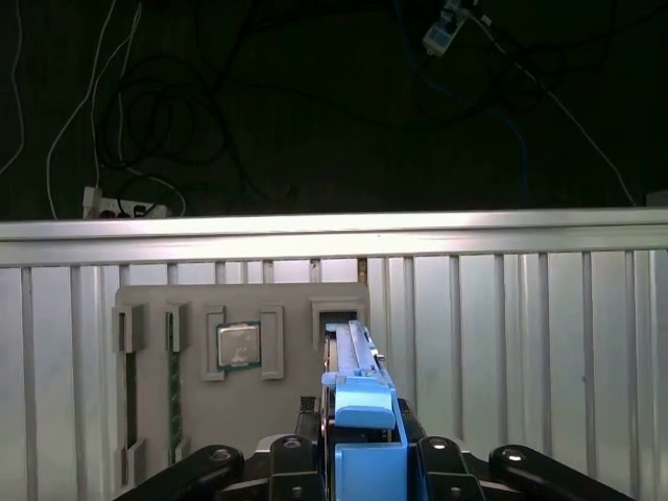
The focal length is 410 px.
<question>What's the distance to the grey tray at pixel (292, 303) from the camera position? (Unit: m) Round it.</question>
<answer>0.34 meters.</answer>
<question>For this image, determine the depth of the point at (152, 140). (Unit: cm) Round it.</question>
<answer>117 centimeters.</answer>
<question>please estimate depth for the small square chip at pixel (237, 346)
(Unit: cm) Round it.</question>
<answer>33 centimeters.</answer>
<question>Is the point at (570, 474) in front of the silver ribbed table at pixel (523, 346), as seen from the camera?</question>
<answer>Yes.</answer>
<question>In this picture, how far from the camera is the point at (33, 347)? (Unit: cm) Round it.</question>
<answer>34 centimeters.</answer>
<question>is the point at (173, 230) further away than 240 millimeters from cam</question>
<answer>Yes.</answer>
